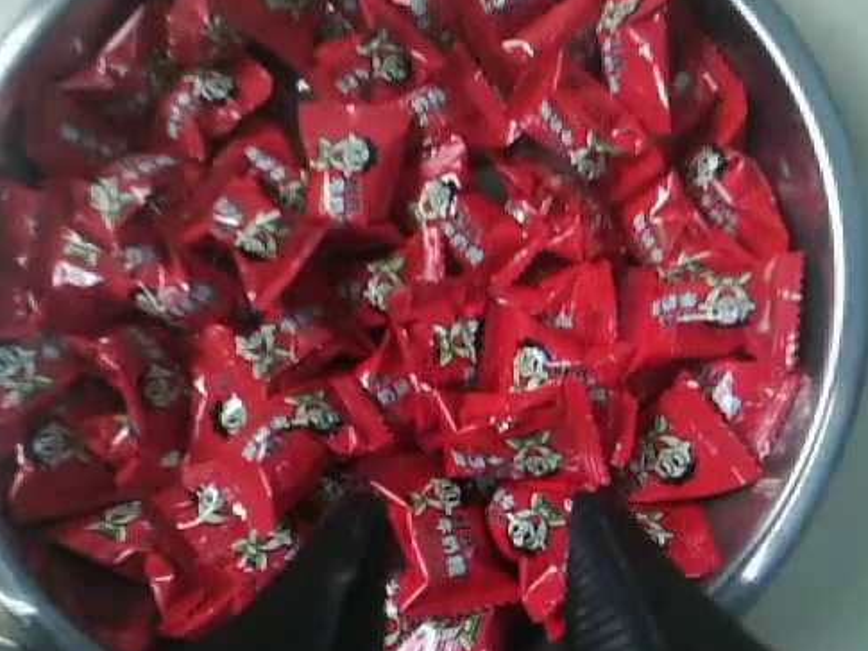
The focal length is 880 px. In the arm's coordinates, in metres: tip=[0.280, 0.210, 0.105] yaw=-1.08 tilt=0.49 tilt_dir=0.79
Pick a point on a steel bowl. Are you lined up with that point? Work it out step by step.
Steel bowl: pixel (800, 147)
Where the gripper would land: (535, 494)
Gap right in the image: about 0.064 m
Gap up in the image: about 0.085 m
Image right, in the arm's axes = (cos(yaw), sin(yaw)) = (cos(-1.08), sin(-1.08)) = (0.471, -0.882)
Image up, in the arm's axes = (-sin(yaw), cos(yaw)) = (0.882, 0.471)
Move = gap right * image right + gap up * image up = 0.064 * (0.471, -0.882) + 0.085 * (0.882, 0.471) = (0.105, -0.016) m
New position = tip + move = (0.280, 0.210) + (0.105, -0.016) = (0.385, 0.194) m
Distance to move = sqrt(0.105^2 + (-0.016)^2) = 0.106 m
Lined up (within 0.02 m)? 0.106 >= 0.02, so no
